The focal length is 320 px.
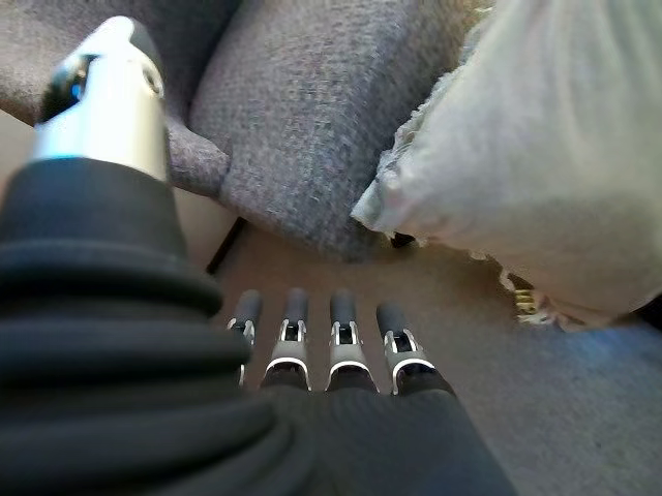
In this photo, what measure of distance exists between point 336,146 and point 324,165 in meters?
0.026

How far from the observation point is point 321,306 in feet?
2.630

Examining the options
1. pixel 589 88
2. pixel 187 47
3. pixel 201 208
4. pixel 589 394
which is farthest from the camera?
pixel 201 208

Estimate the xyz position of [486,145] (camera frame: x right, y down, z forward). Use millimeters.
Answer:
(172, -81, 317)

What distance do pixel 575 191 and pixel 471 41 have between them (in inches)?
7.32

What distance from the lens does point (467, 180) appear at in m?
0.332

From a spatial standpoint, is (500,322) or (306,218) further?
(500,322)

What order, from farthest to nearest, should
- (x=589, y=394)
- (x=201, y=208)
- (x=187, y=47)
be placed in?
(x=201, y=208)
(x=187, y=47)
(x=589, y=394)

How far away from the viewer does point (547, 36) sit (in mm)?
311

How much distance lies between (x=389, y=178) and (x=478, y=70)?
5.22 inches

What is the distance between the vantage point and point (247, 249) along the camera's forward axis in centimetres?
110.3

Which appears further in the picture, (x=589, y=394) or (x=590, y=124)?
(x=589, y=394)

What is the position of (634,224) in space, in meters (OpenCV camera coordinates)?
(0.345, -0.004, 0.350)

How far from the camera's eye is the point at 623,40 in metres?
0.304

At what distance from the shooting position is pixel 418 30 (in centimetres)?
38.2

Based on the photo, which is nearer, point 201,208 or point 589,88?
point 589,88

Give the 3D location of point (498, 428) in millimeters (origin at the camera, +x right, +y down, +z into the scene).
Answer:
(285, 300, 497)

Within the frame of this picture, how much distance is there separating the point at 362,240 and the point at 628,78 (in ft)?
0.974

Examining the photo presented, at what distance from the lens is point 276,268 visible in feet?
3.165

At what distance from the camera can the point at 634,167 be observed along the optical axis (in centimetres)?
32.5

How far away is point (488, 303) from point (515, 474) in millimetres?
241

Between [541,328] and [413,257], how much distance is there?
0.245m

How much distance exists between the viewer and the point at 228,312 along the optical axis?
1.032m
